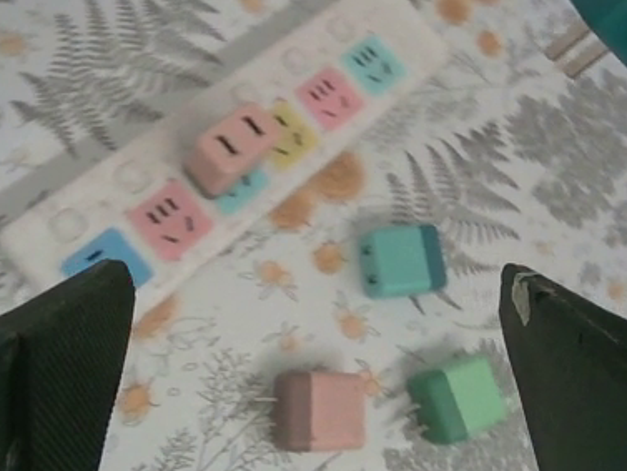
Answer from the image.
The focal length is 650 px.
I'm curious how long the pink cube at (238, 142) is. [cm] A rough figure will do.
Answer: approximately 5 cm
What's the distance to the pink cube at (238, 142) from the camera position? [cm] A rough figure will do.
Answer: approximately 33 cm
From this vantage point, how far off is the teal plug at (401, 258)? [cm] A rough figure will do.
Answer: approximately 39 cm
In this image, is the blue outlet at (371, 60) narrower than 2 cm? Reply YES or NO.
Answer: NO
